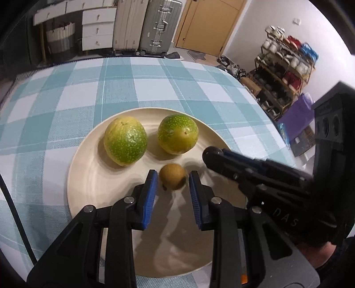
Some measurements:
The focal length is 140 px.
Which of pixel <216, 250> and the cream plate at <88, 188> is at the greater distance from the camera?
the cream plate at <88, 188>
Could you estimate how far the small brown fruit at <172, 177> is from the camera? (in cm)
~12.8 cm
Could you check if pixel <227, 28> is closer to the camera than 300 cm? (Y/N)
Y
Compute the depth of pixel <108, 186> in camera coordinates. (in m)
~0.147 m
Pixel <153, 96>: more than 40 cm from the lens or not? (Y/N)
N
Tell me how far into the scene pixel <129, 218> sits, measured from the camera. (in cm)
~6.5 cm
